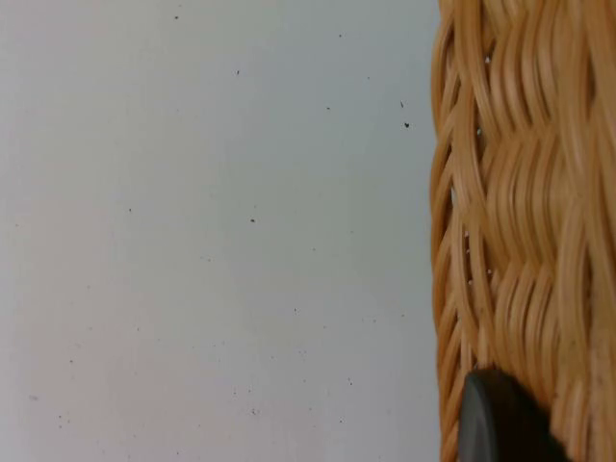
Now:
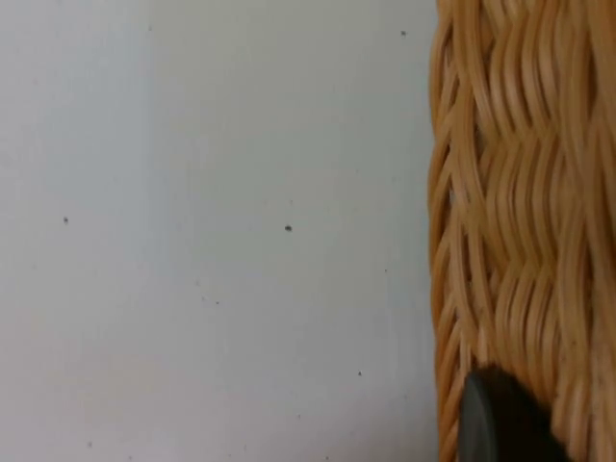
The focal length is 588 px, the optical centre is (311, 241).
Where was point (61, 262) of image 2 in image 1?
[119, 230]
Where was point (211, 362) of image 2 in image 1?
[201, 292]
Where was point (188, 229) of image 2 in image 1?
[190, 216]
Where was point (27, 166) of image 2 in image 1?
[103, 179]
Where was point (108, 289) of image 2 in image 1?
[144, 246]
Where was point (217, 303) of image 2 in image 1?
[205, 259]
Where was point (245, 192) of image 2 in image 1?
[224, 196]
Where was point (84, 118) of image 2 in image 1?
[134, 153]
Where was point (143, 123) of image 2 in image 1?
[166, 156]
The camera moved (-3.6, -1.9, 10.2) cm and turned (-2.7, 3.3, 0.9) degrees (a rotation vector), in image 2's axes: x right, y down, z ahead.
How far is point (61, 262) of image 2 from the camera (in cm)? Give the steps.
Match in image 1: (119, 230)
Lens distortion: small
With the camera's turn undone = (119, 230) rotated by (2.7, -3.3, -0.9) degrees = (80, 205)
Disparity in y = 205 - 262 = -57 px
Pixels from centre = 205 - 241 = -36 px
Depth = (focal length * move down - pixels from centre * move ahead) / disparity = (588 * (-1.9) - (-36) * 10.2) / (-57) = (-1117.2 - (-367.2)) / (-57) = -750 / (-57) = 13.2 cm
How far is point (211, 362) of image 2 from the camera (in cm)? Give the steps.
Match in image 1: (201, 292)
Lens distortion: small
With the camera's turn undone = (201, 292) rotated by (2.7, -3.3, -0.9) degrees = (167, 267)
Disparity in y = 267 - 362 = -95 px
Pixels from centre = 267 - 241 = 26 px
Depth = (focal length * move down - pixels from centre * move ahead) / disparity = (588 * (-1.9) - 26 * 10.2) / (-95) = (-1117.2 - 265.2) / (-95) = -1382.4 / (-95) = 14.6 cm
